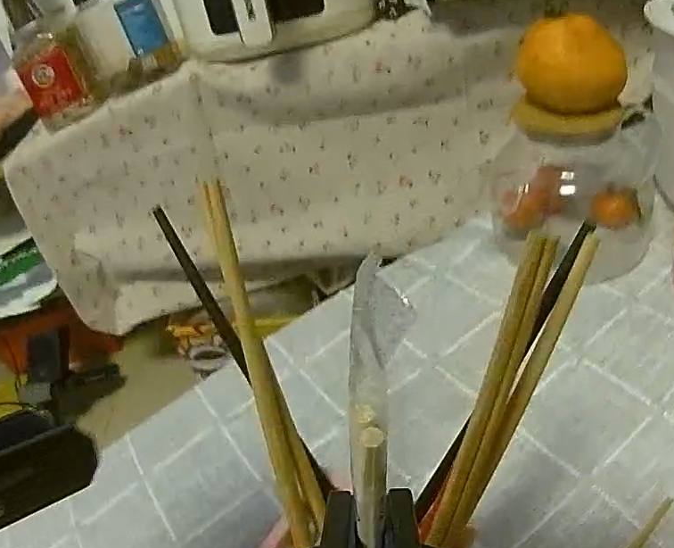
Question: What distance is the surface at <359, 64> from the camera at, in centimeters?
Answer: From where the picture was taken, the surface at <359, 64> is about 57 centimetres away.

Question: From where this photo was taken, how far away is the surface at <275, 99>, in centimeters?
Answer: The surface at <275, 99> sits 60 centimetres from the camera.

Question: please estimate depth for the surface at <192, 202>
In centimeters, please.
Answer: The camera is separated from the surface at <192, 202> by 67 centimetres.

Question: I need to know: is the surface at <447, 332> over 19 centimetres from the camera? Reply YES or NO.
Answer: YES

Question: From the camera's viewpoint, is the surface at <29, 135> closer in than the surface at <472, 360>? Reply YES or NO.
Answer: NO

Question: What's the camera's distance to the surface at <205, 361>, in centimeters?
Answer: The range from the camera to the surface at <205, 361> is 73 centimetres.

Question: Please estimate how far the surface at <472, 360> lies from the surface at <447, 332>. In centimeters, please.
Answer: The distance separating the surface at <472, 360> and the surface at <447, 332> is roughly 3 centimetres.

